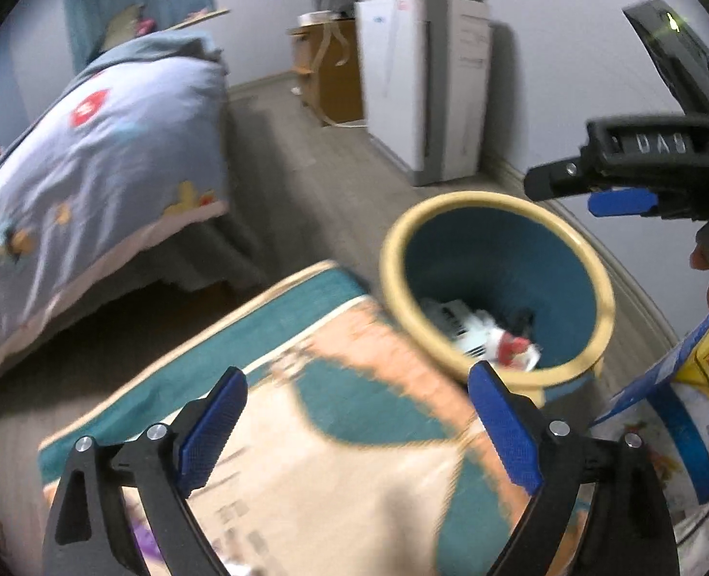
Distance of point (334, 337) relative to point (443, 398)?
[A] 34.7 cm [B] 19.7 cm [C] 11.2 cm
[C]
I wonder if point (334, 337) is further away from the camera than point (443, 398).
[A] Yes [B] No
[A]
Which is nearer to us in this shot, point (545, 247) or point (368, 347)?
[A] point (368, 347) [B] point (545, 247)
[A]
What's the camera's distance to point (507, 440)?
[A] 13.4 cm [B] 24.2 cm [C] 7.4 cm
[C]
